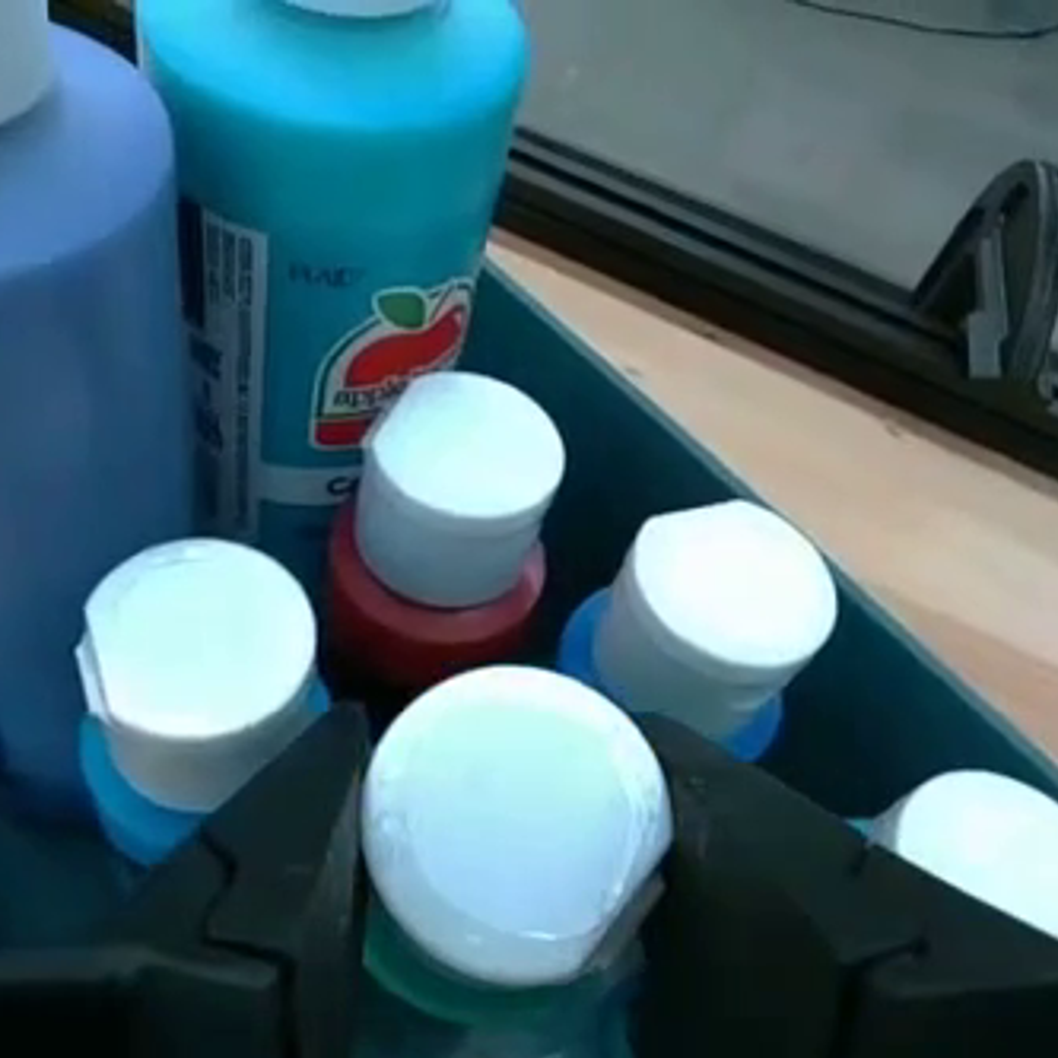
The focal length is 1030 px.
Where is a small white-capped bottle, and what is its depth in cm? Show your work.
Pixel: (703, 630)
Edge pixels: (624, 568), (802, 667)
Size in the image = √((802 - 624)² + (667 - 568)²) = 204 px
Actual size ≈ 2.5 cm
Distance from the camera = focal length × actual size / size in the image = 1030 × 2.5 / 204 = 12.6 cm
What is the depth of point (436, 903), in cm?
8.1
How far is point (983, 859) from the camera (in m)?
0.111
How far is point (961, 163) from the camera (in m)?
1.889
